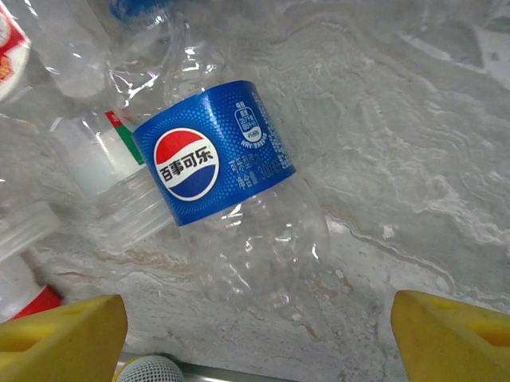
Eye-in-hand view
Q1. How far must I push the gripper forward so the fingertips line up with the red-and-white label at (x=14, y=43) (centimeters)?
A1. Around 5.5 cm

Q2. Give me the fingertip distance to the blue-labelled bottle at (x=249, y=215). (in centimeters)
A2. Around 8.8 cm

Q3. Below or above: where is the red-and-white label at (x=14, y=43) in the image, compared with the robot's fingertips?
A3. Above

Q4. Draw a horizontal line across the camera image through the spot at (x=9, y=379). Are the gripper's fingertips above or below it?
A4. Above

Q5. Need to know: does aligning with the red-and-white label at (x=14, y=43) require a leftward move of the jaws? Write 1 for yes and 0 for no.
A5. 1

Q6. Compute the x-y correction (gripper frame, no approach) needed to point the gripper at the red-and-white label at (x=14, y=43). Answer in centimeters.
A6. Left 8.8 cm and up 7.3 cm

